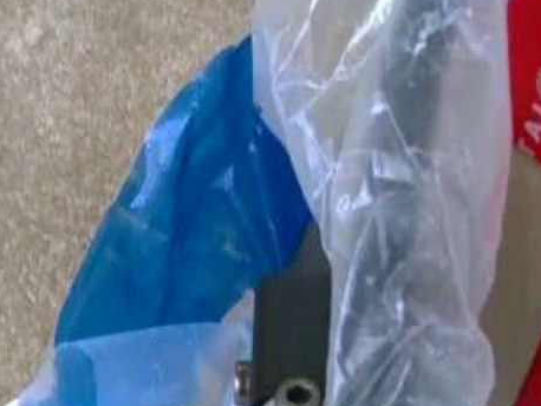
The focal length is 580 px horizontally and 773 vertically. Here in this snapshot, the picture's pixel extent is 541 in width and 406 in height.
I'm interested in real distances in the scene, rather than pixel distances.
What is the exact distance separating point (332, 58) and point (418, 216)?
41 millimetres

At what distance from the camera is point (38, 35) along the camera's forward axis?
385 millimetres

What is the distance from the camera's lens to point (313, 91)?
0.434ft

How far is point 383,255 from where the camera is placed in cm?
10.2

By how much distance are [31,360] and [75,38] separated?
16.0 centimetres

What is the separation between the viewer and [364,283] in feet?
0.332

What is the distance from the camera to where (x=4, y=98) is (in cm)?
36.9

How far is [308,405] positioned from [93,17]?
342 mm

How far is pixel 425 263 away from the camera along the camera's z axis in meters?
0.102

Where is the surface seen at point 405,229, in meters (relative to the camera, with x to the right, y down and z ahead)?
(0.024, 0.004, 0.103)

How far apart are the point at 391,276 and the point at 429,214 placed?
0.44 inches

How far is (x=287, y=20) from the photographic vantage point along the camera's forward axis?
14.0 cm

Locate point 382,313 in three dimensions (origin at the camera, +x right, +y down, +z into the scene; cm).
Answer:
(2.0, 1.4, 10.0)

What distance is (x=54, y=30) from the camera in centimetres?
38.8

